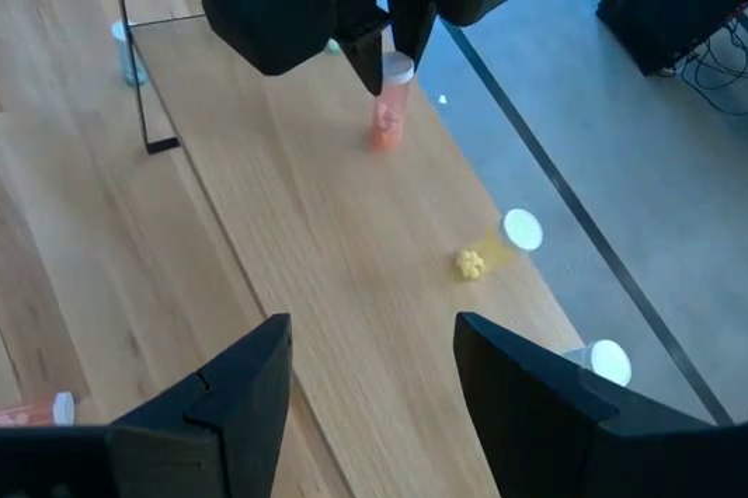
* **gripper aim correction toward the pink bottle at pixel <386, 119>:** right 2 cm / up 3 cm
* **the pink bottle at pixel <386, 119> depth along approach from fingertips:** 24 cm
